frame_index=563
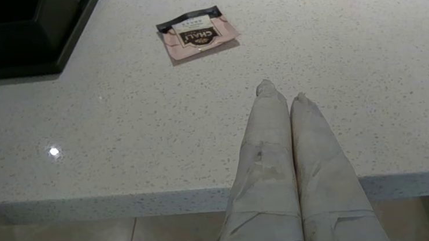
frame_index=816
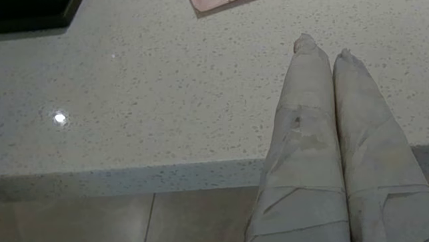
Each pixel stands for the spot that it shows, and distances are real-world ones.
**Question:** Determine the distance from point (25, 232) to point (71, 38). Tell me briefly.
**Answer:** 1135 millimeters or so.

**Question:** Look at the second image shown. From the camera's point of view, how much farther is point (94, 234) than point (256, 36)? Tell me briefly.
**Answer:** Looks like 967 millimeters.

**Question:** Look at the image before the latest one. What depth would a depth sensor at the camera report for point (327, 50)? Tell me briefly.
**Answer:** Somewhere near 442 millimeters.

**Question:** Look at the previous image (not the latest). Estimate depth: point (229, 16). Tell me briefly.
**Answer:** I'd say 526 millimeters.

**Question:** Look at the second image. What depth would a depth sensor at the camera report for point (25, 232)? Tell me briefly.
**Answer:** I'd say 1449 millimeters.

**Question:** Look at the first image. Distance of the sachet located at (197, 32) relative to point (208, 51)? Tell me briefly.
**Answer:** About 41 millimeters.

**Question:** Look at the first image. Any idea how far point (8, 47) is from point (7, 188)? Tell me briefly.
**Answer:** approx 192 millimeters

